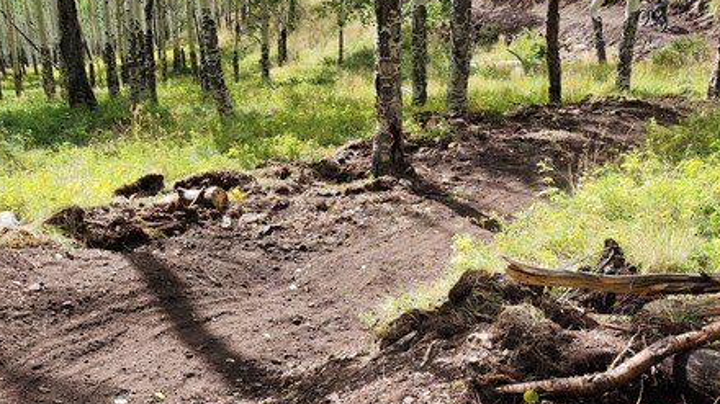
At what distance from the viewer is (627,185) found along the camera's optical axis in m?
6.10

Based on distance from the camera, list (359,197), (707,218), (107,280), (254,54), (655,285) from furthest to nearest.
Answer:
(254,54), (359,197), (107,280), (707,218), (655,285)

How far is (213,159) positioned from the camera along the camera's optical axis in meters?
10.6

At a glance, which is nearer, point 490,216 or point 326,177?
point 490,216

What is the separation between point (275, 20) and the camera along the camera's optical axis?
3694 cm

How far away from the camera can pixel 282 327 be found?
5.74 metres

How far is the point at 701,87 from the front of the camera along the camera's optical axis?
15.6 meters

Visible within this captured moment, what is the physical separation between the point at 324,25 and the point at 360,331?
35.3 meters

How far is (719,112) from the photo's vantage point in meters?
10.00

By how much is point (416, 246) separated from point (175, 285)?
226 centimetres

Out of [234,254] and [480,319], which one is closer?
[480,319]

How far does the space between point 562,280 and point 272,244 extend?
4.02m

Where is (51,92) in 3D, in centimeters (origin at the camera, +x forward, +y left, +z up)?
(2242, 910, 323)

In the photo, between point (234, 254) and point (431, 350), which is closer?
point (431, 350)

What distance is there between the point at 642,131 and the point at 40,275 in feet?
27.6

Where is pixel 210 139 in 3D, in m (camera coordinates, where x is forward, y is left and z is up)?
(11.96, 2.41, 1.00)

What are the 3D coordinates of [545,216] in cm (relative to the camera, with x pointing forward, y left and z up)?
(612, -167, -13)

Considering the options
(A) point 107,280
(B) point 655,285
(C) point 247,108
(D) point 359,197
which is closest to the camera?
(B) point 655,285

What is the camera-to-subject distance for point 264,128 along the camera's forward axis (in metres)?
12.6

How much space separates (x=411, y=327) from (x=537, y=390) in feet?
4.77

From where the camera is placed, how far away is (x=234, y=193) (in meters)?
8.45

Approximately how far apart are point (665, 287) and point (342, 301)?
309cm

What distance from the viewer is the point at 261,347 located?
5.43 meters
